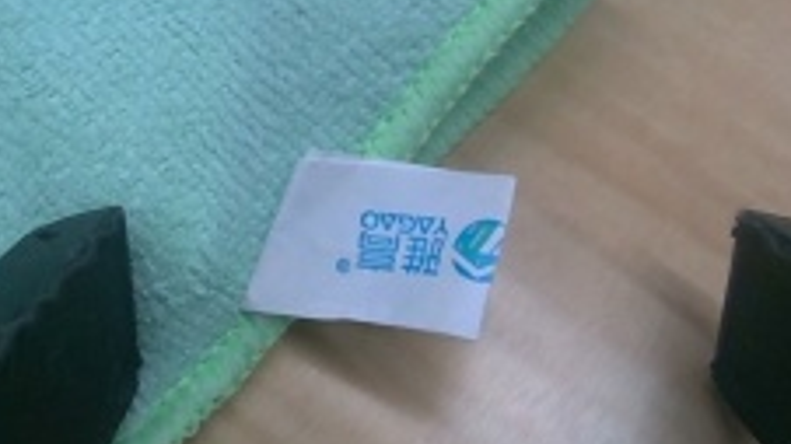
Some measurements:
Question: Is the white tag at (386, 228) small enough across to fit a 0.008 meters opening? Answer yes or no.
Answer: no

